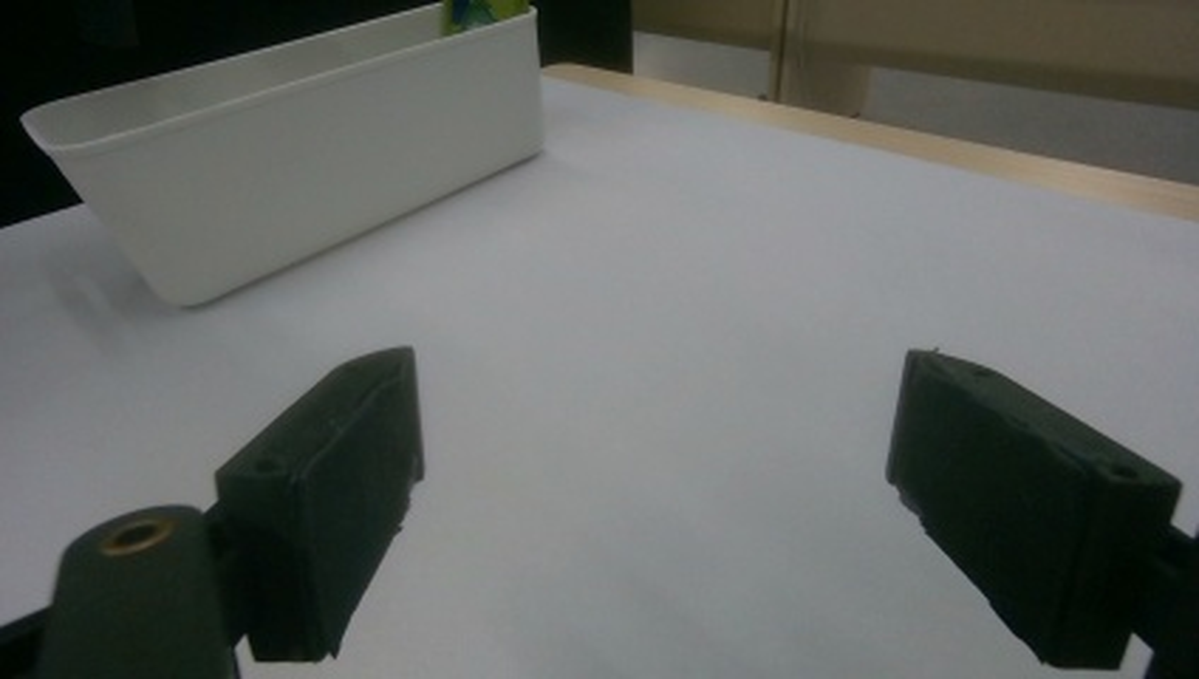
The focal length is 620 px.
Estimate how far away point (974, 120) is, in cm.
197.2
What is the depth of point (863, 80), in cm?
205.5
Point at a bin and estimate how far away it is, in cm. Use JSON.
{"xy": [281, 157], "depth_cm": 32.1}
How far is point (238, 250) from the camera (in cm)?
32.7
